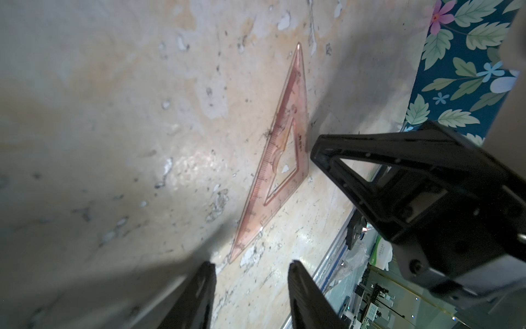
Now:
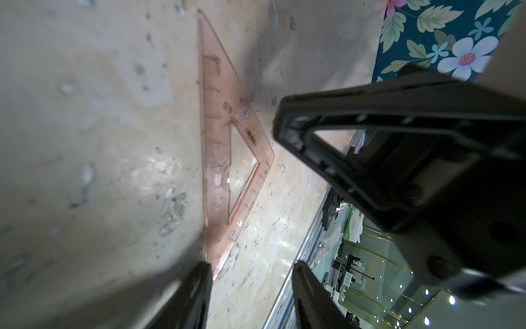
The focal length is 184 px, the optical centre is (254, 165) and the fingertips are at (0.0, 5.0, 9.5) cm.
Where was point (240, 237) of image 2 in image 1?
[266, 237]
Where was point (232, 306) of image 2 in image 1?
[252, 302]
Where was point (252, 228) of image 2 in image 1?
[277, 231]
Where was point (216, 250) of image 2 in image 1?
[243, 243]
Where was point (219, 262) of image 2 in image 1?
[244, 256]
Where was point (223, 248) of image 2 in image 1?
[249, 242]
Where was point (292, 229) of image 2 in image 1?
[314, 240]
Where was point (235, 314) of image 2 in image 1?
[254, 311]
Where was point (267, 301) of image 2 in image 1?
[284, 309]
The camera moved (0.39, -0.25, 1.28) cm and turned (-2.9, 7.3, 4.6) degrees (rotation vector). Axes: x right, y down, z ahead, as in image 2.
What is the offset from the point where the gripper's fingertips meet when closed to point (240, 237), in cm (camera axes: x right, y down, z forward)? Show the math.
Match in image 1: (266, 237)
Lens distortion: small
Corrected for the turn = (266, 237) rotated by (2.9, -7.3, -4.6) degrees = (248, 226)
Disparity in y = 226 - 237 = -11 px
Pixels from centre = 226 - 165 = 61 px
Depth = (focal length * move down - pixels from centre * move ahead) / disparity = (184 * (-0.25) - 61 * 1.28) / (-11) = (-46 - 78.08) / (-11) = -124.08 / (-11) = 11.3 cm
Right of the camera: about -0.8 cm
Down from the camera: about 4.1 cm
From the fingertips = (right, down, depth) - fingertips = (-0.8, 4.1, 11.3) - (0.0, 5.0, 9.5) = (-0.8, -0.9, 1.8) cm
Would closing now pinch that exact spot? no
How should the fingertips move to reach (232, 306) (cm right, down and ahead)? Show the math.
Match in image 1: (252, 302)
Lens distortion: small
Corrected for the turn = (252, 302) rotated by (2.9, -7.3, -4.6) degrees = (239, 289)
Disparity in y = 289 - 306 = -17 px
Pixels from centre = 289 - 165 = 124 px
Depth = (focal length * move down - pixels from centre * move ahead) / disparity = (184 * (-0.25) - 124 * 1.28) / (-17) = (-46 - 158.72) / (-17) = -204.72 / (-17) = 12.0 cm
Right of the camera: about -1.4 cm
Down from the camera: about 8.6 cm
From the fingertips = (right, down, depth) - fingertips = (-1.4, 8.6, 12.0) - (0.0, 5.0, 9.5) = (-1.4, 3.6, 2.5) cm
Would closing now pinch that exact spot? no
